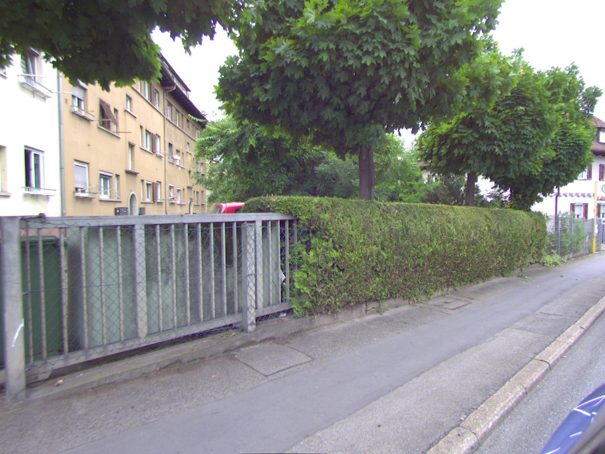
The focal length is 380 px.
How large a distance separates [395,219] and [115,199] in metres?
15.1

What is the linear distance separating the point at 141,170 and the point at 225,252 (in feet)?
63.1

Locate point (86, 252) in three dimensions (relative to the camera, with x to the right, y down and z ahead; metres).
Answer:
(-1.70, 0.19, 2.87)

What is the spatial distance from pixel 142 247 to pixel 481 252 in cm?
679

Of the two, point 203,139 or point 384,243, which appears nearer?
point 384,243

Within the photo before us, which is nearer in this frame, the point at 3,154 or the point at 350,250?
the point at 350,250

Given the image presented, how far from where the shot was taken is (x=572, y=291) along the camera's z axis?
7956 millimetres

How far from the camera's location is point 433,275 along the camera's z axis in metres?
6.59

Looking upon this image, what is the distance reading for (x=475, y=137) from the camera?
7.92 metres

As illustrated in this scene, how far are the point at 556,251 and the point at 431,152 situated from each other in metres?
7.40

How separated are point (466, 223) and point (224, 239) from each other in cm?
526

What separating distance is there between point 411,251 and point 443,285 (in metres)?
1.67

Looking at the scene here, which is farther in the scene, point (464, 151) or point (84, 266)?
point (464, 151)

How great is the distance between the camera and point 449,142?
8.19 meters

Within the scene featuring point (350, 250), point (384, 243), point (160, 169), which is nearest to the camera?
point (350, 250)

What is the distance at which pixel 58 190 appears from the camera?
476 inches

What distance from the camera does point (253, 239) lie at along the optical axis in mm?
3868

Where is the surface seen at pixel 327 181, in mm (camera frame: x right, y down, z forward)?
(879, -1551, 13443)

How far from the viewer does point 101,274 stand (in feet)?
9.85

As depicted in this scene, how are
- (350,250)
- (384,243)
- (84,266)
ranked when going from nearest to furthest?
(84,266), (350,250), (384,243)

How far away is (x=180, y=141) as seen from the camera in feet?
98.7

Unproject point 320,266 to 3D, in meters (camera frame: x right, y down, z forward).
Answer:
(0.21, 0.45, 4.52)

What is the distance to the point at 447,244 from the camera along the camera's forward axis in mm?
6758
